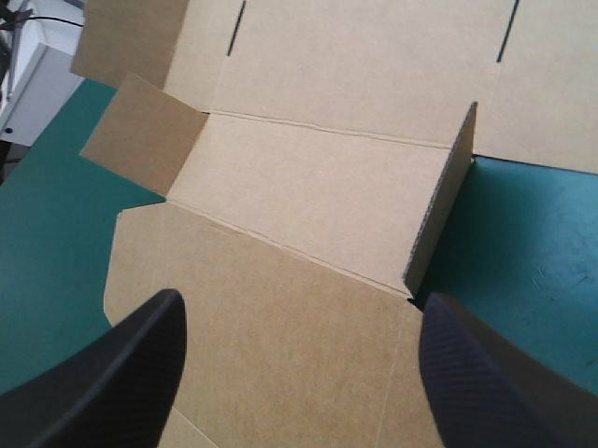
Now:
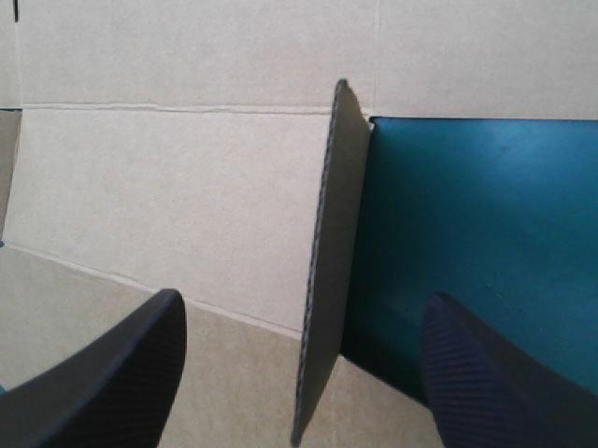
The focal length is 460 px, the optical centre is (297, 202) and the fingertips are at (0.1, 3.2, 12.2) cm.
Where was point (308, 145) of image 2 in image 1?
[423, 166]
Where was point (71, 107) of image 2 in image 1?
[249, 118]
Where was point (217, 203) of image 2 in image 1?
[343, 194]
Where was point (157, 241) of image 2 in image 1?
[291, 213]
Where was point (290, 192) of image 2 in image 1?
[401, 194]
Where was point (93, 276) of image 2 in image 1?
[233, 231]
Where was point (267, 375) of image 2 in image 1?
[351, 317]
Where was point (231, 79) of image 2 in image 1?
[376, 117]
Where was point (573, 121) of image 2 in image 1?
out of view
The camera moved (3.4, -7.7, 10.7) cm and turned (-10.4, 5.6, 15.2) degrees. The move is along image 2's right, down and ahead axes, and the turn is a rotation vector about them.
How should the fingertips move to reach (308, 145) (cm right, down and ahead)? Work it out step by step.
Match in image 1: (423, 166)
Lens distortion: small
Corrected for the turn = (423, 166) rotated by (10.4, -5.6, -15.2) degrees = (355, 56)
Disparity in y = 56 - 145 = -89 px
Pixels from centre = 56 - 202 = -146 px
Depth = (focal length * move down - pixels from centre * move ahead) / disparity = (460 * (-7.7) - (-146) * 10.7) / (-89) = (-3542 - (-1562.2)) / (-89) = -1979.8 / (-89) = 22.2 cm
Right of the camera = (x - centre x) * depth / focal length = (308 - 297) * 22.2 / 460 = 0.5 cm
Down from the camera = (y - centre y) * depth / focal length = (145 - 202) * 22.2 / 460 = -2.8 cm
Offset = (right, down, depth) - fingertips = (0.5, -2.8, 22.2) - (0.1, 3.2, 12.2) = (0.4, -6.0, 10.0) cm
Is that point where the fingertips would close? no
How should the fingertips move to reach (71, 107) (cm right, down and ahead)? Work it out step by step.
Match in image 1: (249, 118)
Lens distortion: small
Corrected for the turn = (249, 118) rotated by (10.4, -5.6, -15.2) degrees = (166, 50)
Disparity in x = 166 - 71 = 95 px
Pixels from centre = 166 - 297 = -131 px
Depth = (focal length * move right - pixels from centre * move ahead) / disparity = (460 * 3.4 - (-131) * 10.7) / 95 = (1564 - (-1401.7)) / 95 = 2965.7 / 95 = 31.2 cm
Right of the camera ≈ -15.1 cm
Down from the camera ≈ -6.3 cm
Offset = (right, down, depth) - fingertips = (-15.1, -6.3, 31.2) - (0.1, 3.2, 12.2) = (-15.2, -9.5, 19.0) cm
Is that point where the fingertips would close? no
